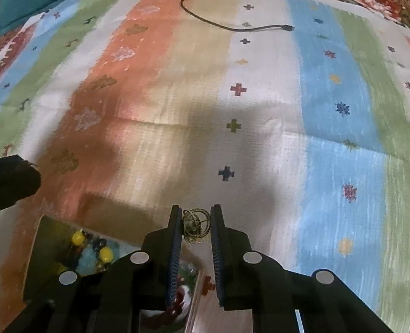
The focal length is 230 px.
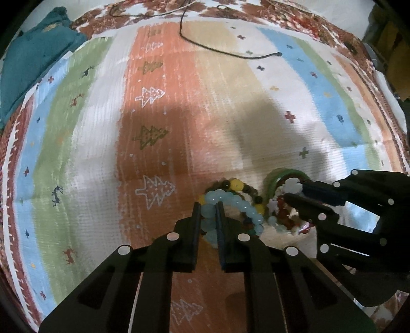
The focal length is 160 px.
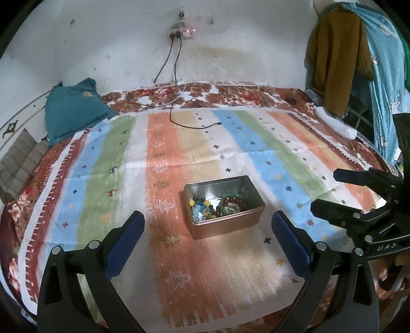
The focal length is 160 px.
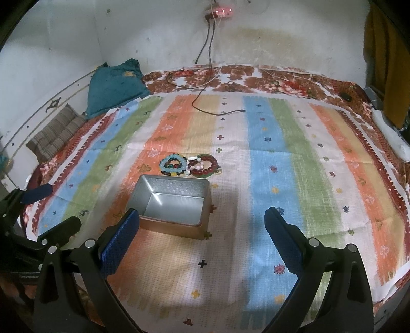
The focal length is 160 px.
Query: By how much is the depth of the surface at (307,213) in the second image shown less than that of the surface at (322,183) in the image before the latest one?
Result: 12.5 inches
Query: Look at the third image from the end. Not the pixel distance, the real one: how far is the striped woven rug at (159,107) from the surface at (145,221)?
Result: 5.4 inches
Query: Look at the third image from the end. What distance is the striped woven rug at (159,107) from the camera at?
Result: 7.2 inches
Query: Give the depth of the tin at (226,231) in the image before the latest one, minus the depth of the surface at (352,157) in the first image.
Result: 2.2 inches
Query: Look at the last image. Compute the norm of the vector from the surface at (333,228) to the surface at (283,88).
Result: 29.5 inches
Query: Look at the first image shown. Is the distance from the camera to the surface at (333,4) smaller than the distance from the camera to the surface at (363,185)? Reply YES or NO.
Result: NO
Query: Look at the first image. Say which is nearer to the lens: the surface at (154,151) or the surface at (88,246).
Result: the surface at (88,246)
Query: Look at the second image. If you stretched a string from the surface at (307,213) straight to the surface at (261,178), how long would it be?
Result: 2.8 inches
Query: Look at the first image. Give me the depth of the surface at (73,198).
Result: 9.1 inches
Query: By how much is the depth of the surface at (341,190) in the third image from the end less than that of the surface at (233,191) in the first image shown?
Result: 5.1 inches
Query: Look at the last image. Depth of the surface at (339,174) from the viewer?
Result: 12.8 inches
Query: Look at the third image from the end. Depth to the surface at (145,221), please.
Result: 5.7 inches
